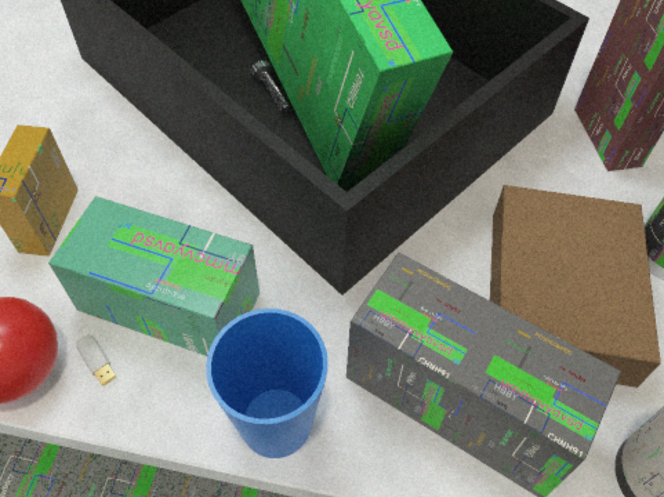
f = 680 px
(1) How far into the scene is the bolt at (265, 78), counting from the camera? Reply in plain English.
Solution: Roughly 26.9 inches.
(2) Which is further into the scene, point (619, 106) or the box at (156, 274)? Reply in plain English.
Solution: Point (619, 106) sits farther back.
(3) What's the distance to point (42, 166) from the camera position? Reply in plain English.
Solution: Roughly 21.7 inches.
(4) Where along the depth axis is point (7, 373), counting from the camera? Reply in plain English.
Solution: 18.6 inches, roughly.
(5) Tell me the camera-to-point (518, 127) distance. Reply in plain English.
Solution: Roughly 24.9 inches.
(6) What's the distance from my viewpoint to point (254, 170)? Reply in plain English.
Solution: That's 21.6 inches.
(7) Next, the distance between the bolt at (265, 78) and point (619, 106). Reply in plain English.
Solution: It comes to 13.2 inches.
